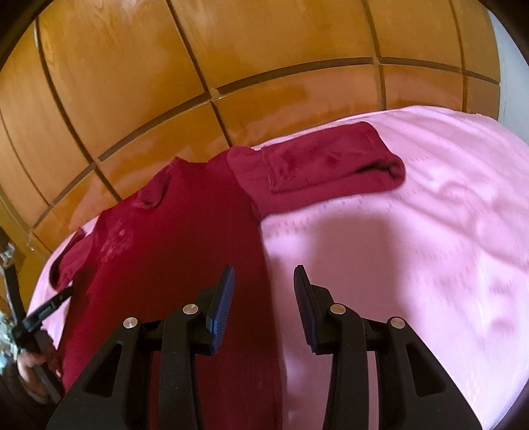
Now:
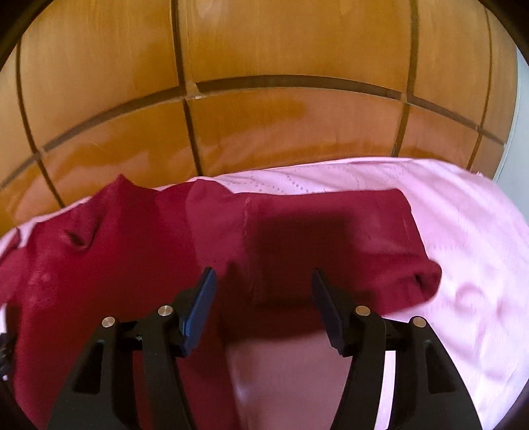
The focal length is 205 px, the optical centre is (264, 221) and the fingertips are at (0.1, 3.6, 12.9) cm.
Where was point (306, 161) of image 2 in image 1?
[309, 127]
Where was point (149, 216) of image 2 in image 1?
[203, 173]
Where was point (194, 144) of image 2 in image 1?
[225, 131]
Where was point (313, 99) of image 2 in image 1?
[303, 81]
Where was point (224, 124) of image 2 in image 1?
[244, 113]
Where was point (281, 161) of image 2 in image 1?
[290, 131]
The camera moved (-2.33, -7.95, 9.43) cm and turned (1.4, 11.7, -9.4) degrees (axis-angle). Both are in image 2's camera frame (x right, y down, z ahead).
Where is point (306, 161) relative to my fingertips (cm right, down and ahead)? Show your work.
Same point in image 1: (309, 127)
Lens distortion: too large to triangulate
Estimated depth ~ 34.1 cm
Right of the camera ~ 7.5 cm
Down from the camera ~ -10.5 cm
Offset = (right, down, depth) - fingertips = (7.5, -10.5, 34.1) - (0.1, 3.6, 12.9) = (7.4, -14.1, 21.2) cm
Would the fingertips close on that exact spot? no
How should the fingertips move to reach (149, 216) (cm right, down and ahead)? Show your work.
Same point in image 1: (203, 173)
Lens distortion: too large to triangulate
Estimated depth ~ 18.3 cm
Right of the camera ~ -11.6 cm
Down from the camera ~ -0.5 cm
Offset = (right, down, depth) - fingertips = (-11.6, -0.5, 18.3) - (0.1, 3.6, 12.9) = (-11.7, -4.1, 5.4) cm
Would the fingertips close on that exact spot? no
